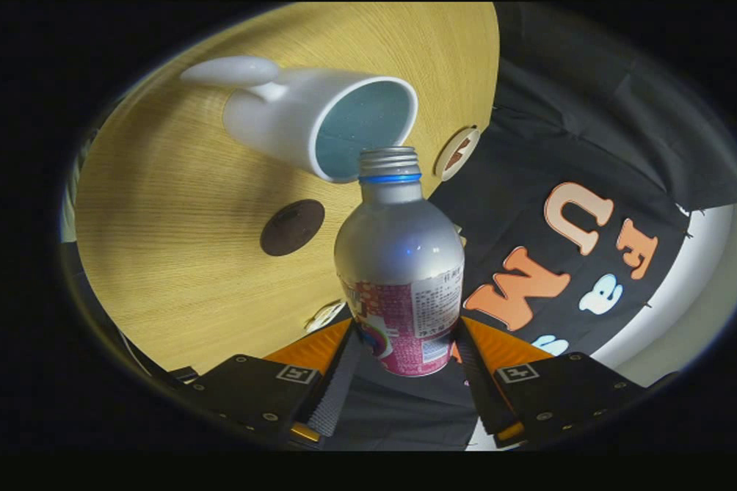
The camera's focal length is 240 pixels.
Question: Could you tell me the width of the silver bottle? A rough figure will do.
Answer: 6 cm

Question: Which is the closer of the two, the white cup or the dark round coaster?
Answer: The white cup

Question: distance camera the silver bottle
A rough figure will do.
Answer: 10 cm

